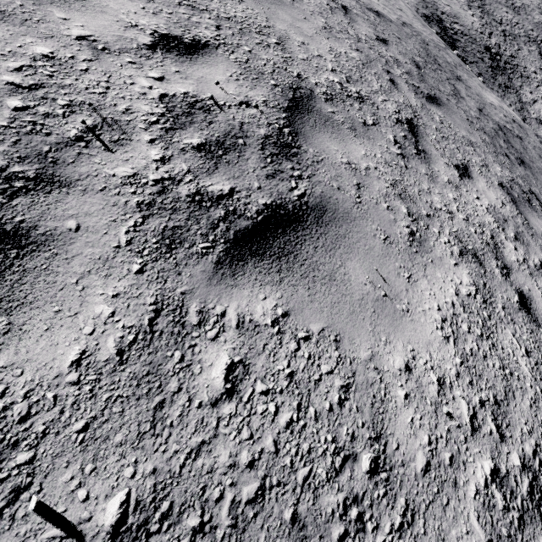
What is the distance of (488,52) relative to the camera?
41.9 metres

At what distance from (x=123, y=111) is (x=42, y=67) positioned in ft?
1.61

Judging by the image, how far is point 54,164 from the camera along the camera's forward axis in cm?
138

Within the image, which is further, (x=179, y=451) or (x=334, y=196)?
(x=334, y=196)

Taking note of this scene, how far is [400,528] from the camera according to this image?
1264mm

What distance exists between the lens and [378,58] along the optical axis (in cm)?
509

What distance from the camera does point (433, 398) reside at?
1680 mm

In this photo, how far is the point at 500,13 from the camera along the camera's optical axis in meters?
53.6

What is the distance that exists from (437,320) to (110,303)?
218cm

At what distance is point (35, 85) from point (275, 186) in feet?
5.00

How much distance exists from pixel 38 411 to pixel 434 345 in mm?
2203

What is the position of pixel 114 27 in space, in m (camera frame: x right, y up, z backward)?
(-1.21, 1.89, -2.10)

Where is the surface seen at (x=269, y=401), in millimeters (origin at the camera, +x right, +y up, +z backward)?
(-6, -615, -1274)

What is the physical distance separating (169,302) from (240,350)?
0.41m

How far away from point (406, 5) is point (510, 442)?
21.9 m

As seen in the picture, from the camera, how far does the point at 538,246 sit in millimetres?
3758

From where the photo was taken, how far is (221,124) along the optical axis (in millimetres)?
2082

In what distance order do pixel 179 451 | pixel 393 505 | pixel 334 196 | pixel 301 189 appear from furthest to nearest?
pixel 334 196
pixel 301 189
pixel 393 505
pixel 179 451

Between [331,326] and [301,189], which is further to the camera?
[301,189]

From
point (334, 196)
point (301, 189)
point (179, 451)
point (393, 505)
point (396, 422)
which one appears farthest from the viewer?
point (334, 196)

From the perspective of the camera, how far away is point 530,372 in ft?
7.26

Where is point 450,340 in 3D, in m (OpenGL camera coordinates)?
(1.34, -0.52, -2.03)
